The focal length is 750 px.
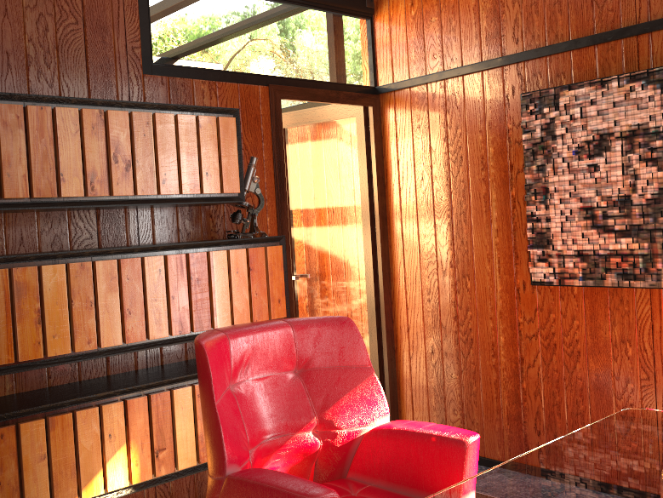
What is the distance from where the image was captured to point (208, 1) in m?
3.43

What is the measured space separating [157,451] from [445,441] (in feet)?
4.22

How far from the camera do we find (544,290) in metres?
3.41

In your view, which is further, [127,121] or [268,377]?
[127,121]

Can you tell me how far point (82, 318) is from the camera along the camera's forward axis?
2.68m

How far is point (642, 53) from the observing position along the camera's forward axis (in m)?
2.98

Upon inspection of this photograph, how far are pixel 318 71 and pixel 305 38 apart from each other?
178mm

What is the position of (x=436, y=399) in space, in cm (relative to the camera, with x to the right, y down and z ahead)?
(55, 79, 395)

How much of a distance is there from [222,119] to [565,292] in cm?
167

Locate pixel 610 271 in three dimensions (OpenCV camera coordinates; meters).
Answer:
(1.16, 0.09, 3.10)

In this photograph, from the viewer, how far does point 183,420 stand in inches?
116

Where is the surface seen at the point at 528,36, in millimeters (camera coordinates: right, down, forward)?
(892, -966, 3374)

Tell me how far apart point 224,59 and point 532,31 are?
1410mm

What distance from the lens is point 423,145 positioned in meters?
3.89

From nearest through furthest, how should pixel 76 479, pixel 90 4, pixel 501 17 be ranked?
1. pixel 76 479
2. pixel 90 4
3. pixel 501 17

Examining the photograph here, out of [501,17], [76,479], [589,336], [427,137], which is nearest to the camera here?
[76,479]

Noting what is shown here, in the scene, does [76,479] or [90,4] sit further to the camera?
[90,4]

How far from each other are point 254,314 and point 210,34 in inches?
51.1

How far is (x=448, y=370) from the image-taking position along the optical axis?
12.7 feet

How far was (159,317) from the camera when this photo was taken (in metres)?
2.88

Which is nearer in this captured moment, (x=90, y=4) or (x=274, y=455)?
(x=274, y=455)

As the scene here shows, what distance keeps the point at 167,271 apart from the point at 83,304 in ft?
1.13

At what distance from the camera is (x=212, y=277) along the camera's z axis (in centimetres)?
303
